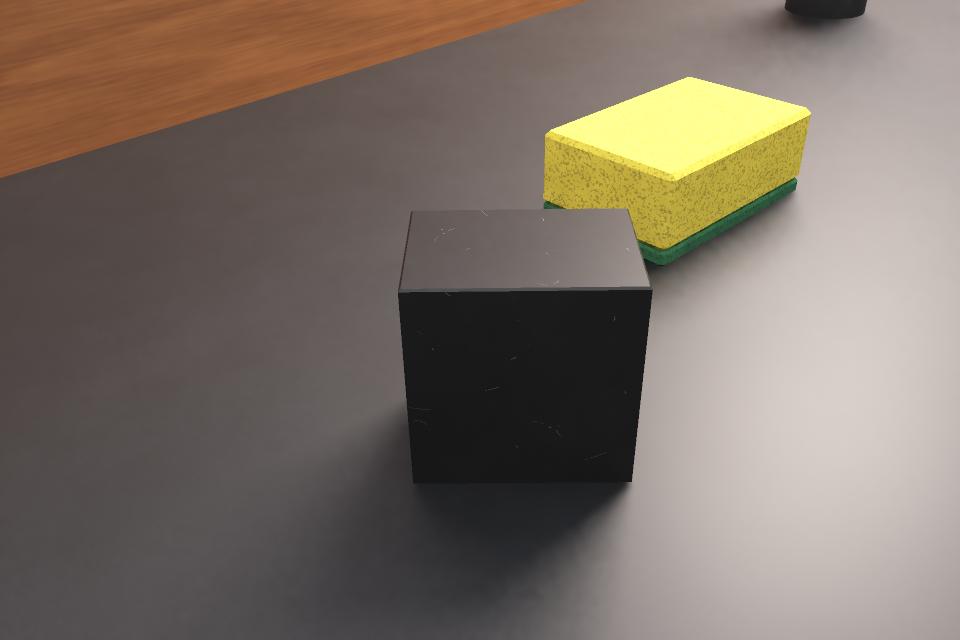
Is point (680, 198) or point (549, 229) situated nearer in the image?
point (549, 229)

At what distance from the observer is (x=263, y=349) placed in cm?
28.6

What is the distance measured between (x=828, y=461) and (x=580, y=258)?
3.66 inches

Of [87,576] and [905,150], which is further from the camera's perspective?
[905,150]

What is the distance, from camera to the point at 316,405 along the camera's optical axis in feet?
0.856

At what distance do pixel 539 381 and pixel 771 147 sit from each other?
18.8cm

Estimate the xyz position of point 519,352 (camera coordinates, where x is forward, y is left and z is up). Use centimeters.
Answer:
(20.8, -0.9, -0.8)

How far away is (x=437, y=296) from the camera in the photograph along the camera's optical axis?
7.85 inches

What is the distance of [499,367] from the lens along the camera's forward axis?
0.210m

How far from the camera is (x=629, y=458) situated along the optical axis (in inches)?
8.90

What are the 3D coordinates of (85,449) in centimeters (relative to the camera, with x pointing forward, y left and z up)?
(24.6, 11.2, -3.7)

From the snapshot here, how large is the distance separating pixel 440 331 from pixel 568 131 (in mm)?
164

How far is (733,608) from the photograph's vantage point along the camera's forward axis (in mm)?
197

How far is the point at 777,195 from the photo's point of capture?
0.368m

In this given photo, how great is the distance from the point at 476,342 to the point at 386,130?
26.6 centimetres

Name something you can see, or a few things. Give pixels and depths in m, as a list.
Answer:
- sponge (678, 162): 0.315 m

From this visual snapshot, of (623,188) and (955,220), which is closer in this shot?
(623,188)

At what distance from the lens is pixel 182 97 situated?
0.575 metres
